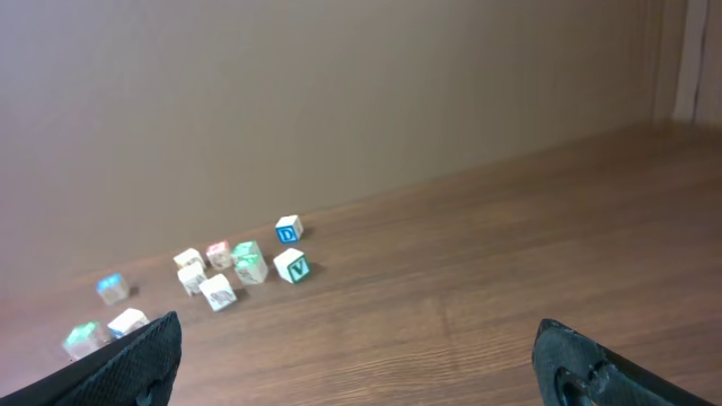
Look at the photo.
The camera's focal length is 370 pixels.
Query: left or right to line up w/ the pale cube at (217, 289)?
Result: Left.
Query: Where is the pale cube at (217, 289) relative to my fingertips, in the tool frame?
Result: Left 17.2 centimeters, down 20.8 centimeters, forward 28.4 centimeters.
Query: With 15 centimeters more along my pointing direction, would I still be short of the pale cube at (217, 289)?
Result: Yes.
